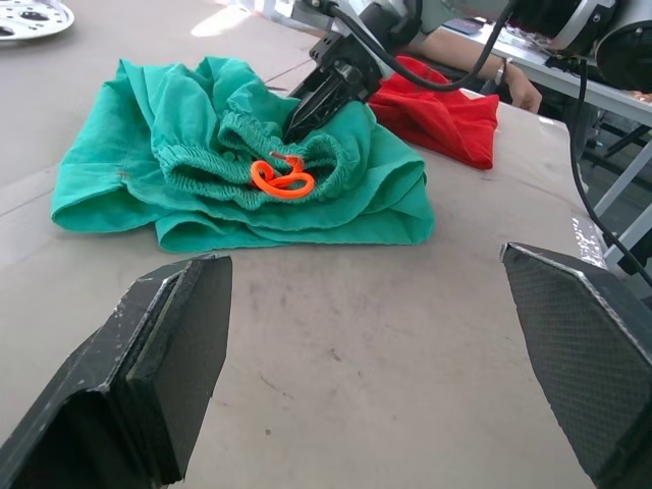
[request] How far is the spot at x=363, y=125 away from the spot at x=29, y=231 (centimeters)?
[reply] ~23.4 centimetres
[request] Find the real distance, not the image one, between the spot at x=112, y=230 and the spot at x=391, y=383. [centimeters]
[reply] ~18.0 centimetres
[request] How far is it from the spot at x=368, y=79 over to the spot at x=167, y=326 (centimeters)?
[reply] ~30.4 centimetres
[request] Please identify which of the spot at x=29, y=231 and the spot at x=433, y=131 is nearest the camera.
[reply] The spot at x=29, y=231
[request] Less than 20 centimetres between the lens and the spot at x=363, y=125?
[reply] No
